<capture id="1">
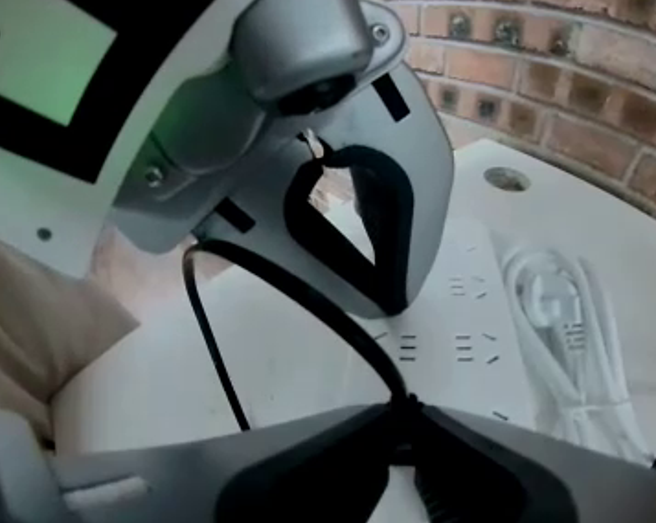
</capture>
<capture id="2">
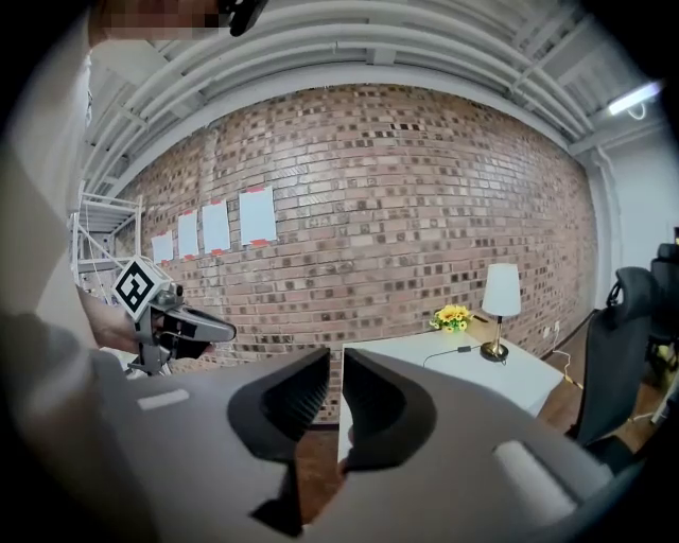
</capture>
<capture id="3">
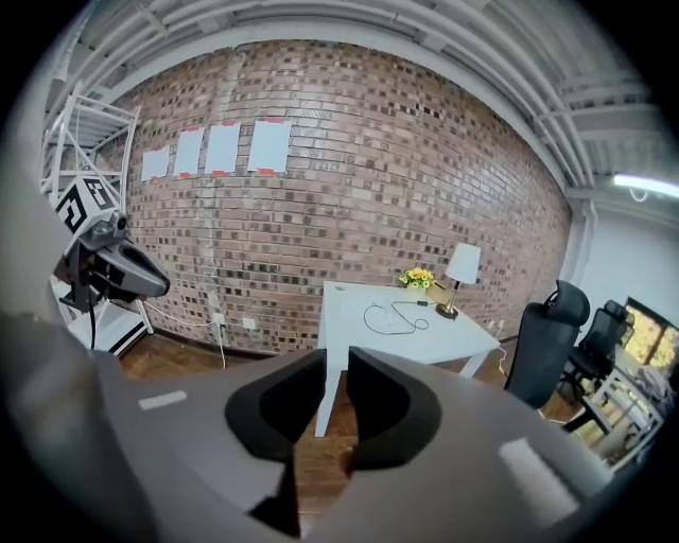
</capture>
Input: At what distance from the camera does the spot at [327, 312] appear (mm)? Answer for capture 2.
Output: 813
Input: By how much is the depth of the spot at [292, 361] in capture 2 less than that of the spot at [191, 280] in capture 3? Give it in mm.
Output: 789
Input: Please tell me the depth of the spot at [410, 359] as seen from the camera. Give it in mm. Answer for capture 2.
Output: 607
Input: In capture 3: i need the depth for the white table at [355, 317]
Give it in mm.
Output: 646
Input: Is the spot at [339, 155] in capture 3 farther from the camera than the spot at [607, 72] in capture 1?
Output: yes
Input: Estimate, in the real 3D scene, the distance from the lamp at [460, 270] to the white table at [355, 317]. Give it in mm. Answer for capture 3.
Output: 549
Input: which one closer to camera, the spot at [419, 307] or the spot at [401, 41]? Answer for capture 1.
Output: spot at [401, 41]
